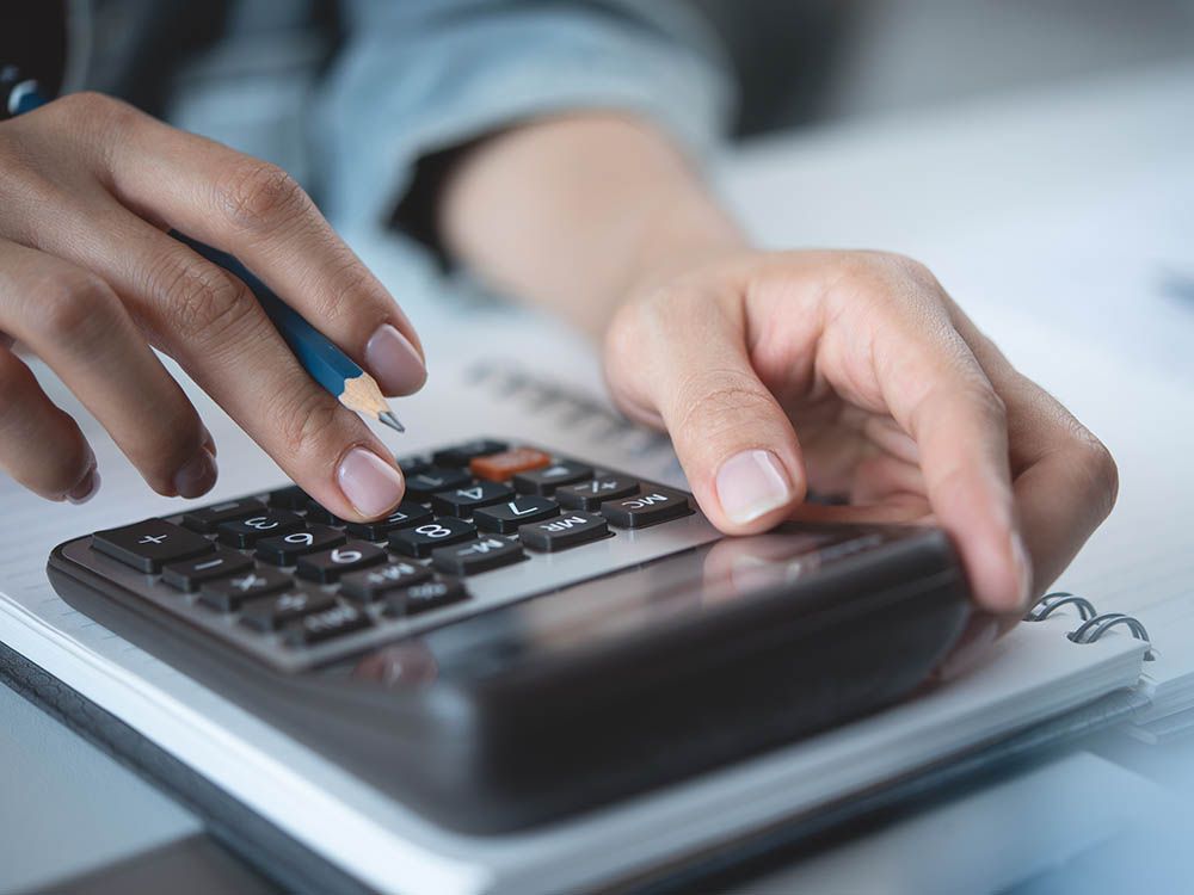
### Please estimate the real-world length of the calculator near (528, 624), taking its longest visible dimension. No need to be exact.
Approximately 14 cm.

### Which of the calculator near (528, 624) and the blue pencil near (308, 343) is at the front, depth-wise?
The calculator.

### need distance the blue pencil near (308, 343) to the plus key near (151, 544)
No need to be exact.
Approximately 5 cm.

